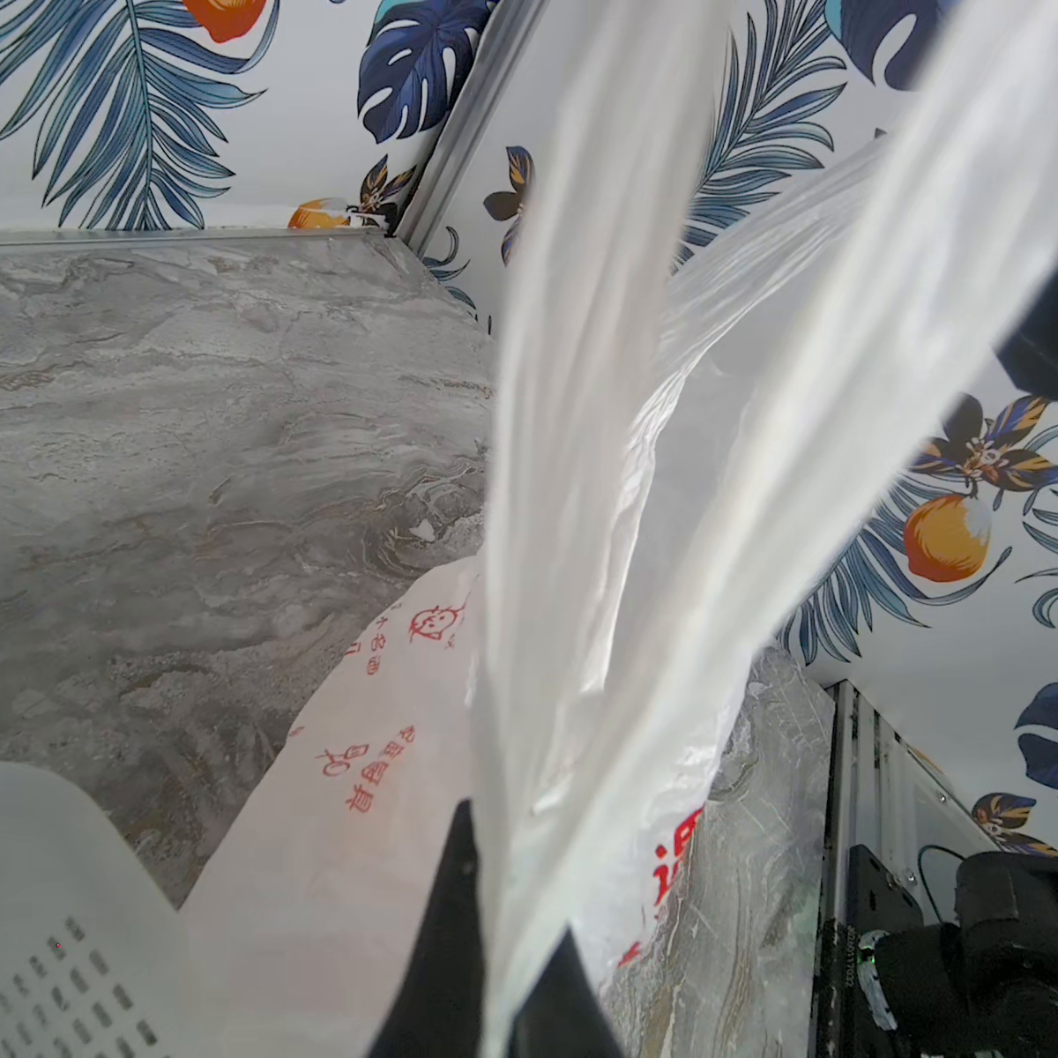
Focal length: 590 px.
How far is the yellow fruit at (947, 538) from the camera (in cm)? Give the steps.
Real size: about 8.3 cm
Opposite edges: (947, 495), (947, 582)
Apparent size = 582 - 495 = 87 px
Depth = focal length * real size / apparent size = 590 * 8.3 / 87 = 56.3 cm
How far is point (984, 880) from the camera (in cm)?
37.5
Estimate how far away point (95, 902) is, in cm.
15.2
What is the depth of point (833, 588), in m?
0.647
